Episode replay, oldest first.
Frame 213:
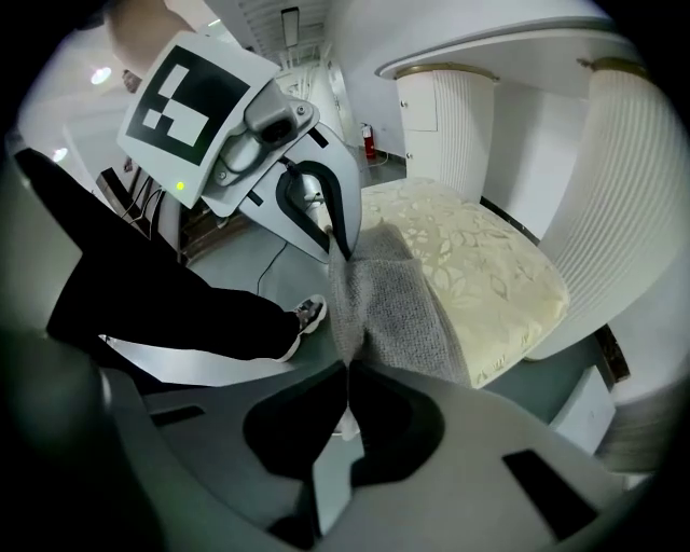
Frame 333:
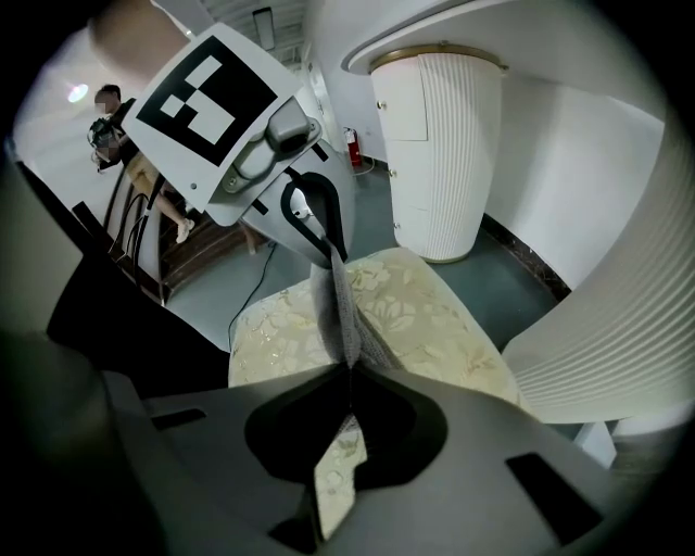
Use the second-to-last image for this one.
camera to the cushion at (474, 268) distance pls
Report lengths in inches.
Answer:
~5.1 in
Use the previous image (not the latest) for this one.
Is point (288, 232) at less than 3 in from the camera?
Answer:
nope
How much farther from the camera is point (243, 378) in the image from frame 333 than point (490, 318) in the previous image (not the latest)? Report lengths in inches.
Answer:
1.3 in
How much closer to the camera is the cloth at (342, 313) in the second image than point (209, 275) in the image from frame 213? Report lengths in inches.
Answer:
37.5 in
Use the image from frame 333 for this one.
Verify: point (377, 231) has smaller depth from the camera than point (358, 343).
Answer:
nope
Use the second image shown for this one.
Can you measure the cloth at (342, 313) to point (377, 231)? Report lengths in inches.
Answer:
~35.4 in
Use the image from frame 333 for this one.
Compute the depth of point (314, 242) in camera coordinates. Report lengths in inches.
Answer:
~5.9 in
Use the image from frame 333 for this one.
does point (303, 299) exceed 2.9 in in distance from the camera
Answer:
yep
